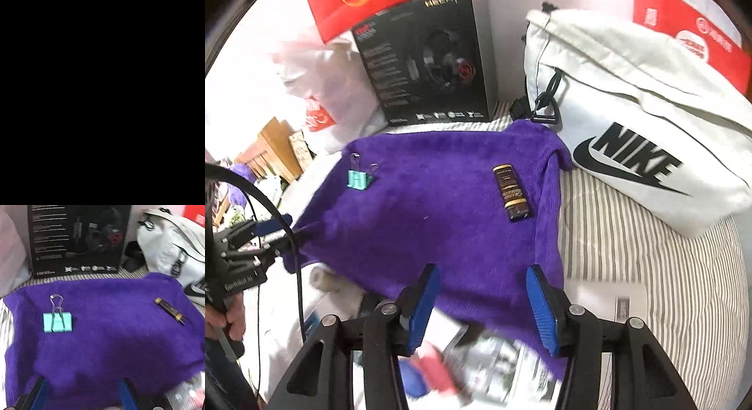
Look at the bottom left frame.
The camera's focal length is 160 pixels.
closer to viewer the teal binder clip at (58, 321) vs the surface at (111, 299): The teal binder clip at (58, 321).
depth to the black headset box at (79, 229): 28.8 cm.
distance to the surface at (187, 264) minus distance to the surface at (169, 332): 4.5 cm.
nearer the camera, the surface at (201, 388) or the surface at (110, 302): The surface at (201, 388).
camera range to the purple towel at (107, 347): 21.7 cm.
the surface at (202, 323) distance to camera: 26.3 cm.
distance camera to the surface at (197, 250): 31.1 cm.
